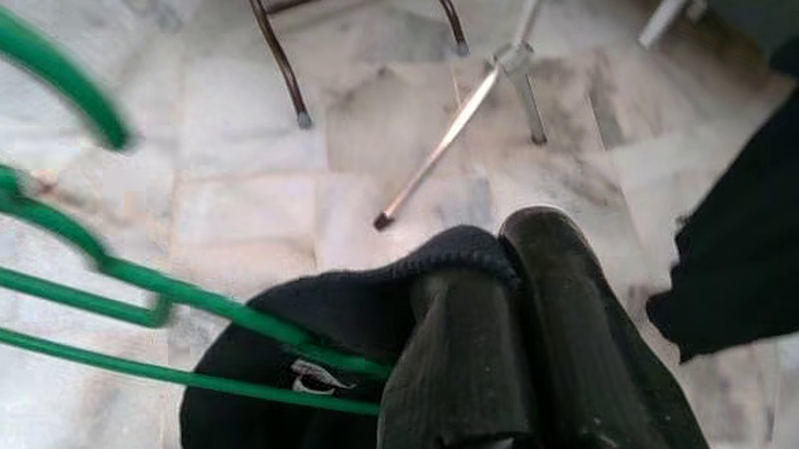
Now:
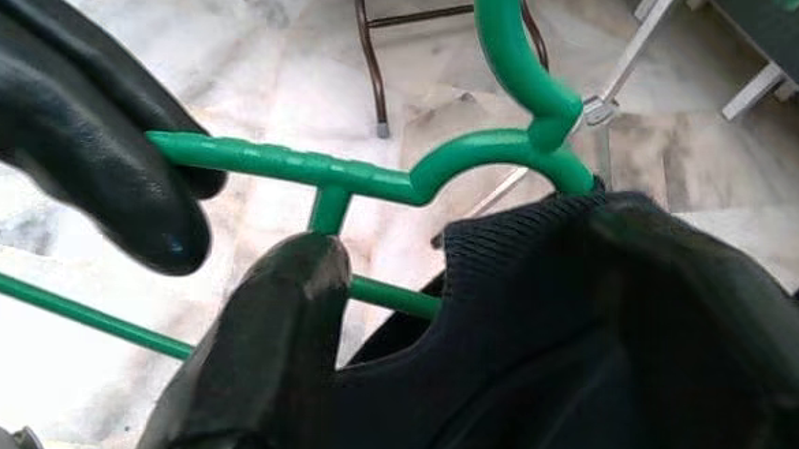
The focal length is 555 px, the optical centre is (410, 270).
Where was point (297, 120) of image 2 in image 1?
[211, 126]
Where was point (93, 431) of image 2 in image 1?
out of view
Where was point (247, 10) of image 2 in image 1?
[137, 19]
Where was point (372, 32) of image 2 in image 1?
[271, 20]
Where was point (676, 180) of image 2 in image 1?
[607, 117]
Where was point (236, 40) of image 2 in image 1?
[130, 53]
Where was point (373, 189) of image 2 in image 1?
moved
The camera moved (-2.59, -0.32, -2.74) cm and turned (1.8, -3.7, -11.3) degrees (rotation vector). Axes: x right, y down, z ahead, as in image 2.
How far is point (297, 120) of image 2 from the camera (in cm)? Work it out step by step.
Match in image 1: (211, 126)
Lens distortion: small
With the camera's turn undone = (211, 126) rotated by (-1.8, 3.7, 11.3) degrees = (281, 115)
Shift in x = 281 - 297 = -16 px
Pixels from centre = 281 - 410 = -129 px
Depth = (focal length * move right - pixels from centre * move ahead) / shift = (555 * (-2.59) - (-129) * (-2.74)) / (-16) = (-1437.45 - 353.46) / (-16) = -1790.91 / (-16) = 111.9 cm
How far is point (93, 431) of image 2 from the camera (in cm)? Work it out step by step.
Match in image 1: out of view, so can't triangulate
Estimated depth ~ 80.1 cm
